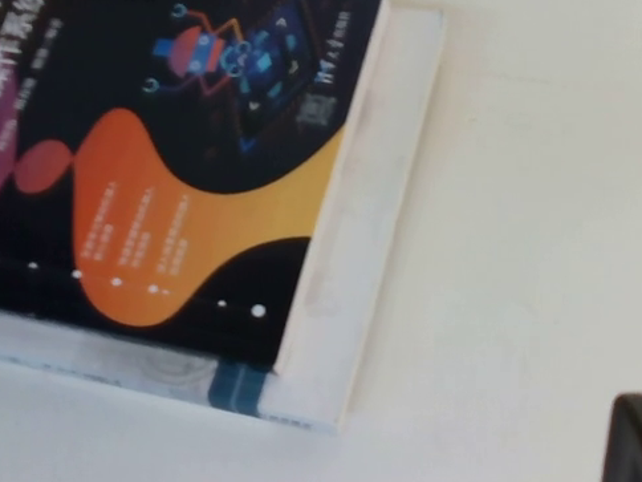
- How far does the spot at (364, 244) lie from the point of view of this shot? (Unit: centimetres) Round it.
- 33 cm
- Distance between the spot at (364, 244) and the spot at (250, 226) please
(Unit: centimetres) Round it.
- 5 cm
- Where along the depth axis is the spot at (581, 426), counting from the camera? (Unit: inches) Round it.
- 12 in
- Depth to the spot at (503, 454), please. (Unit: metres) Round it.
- 0.31 m
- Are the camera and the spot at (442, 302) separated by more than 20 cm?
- yes
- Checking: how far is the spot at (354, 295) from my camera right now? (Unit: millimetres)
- 319 mm
